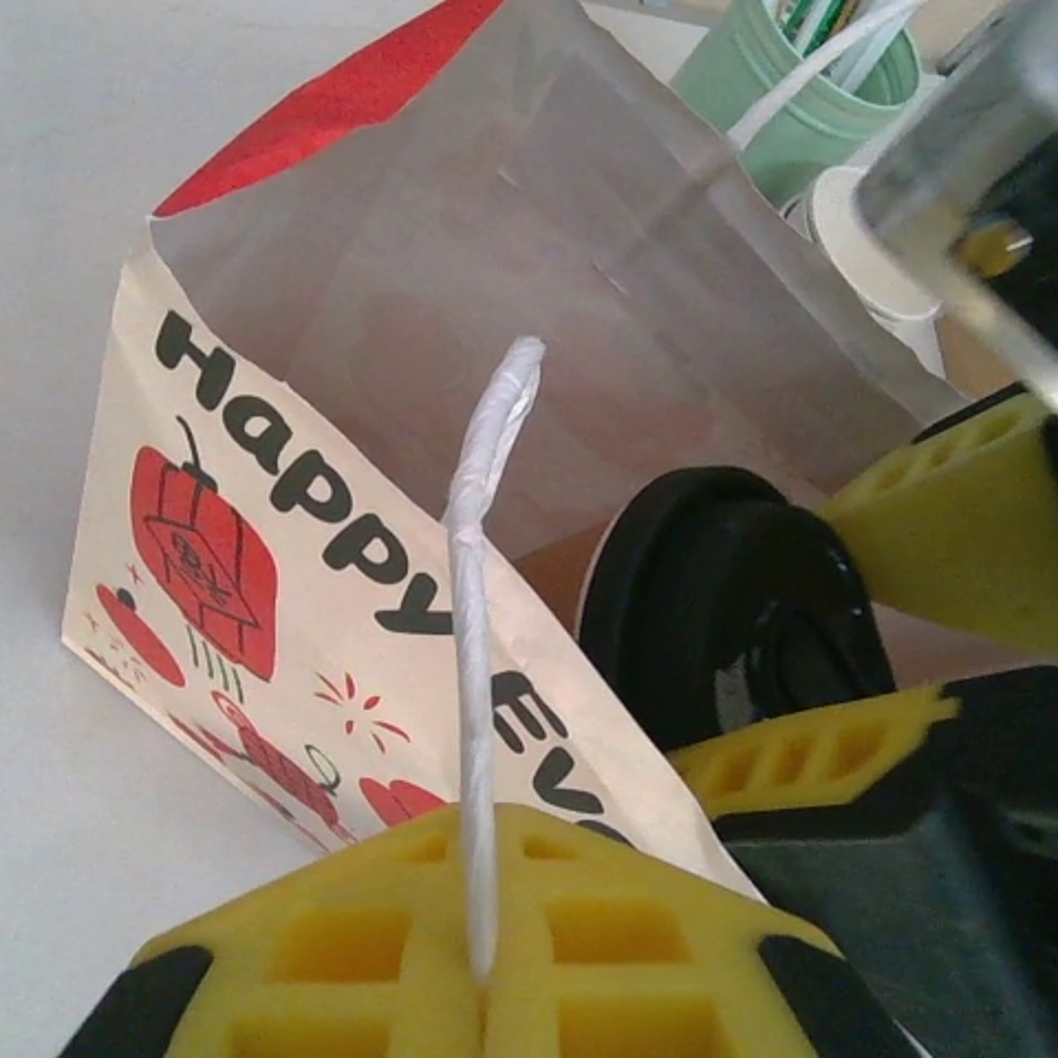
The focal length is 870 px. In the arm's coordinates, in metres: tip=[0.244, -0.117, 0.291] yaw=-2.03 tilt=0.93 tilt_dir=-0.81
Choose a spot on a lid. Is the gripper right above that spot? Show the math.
Lid: at (732, 618)
Going straight down, the gripper lands at: (189, 884)
Offset right in the image: about 0.062 m
Offset up in the image: about 0.042 m
Image right, in the arm's axes = (cos(yaw), sin(yaw)) = (cos(-2.03), sin(-2.03)) = (-0.443, -0.896)
Image up, in the arm's axes = (-sin(yaw), cos(yaw)) = (0.896, -0.443)
Move = offset right * image right + offset up * image up = 0.062 * (-0.443, -0.896) + 0.042 * (0.896, -0.443) = (0.010, -0.074) m
Goal = tip + move = (0.244, -0.117) + (0.010, -0.074) = (0.254, -0.191) m
Length of the move = sqrt(0.010^2 + (-0.074)^2) = 0.075 m
Lined up (within 0.02 m)? 0.075 >= 0.02, so no
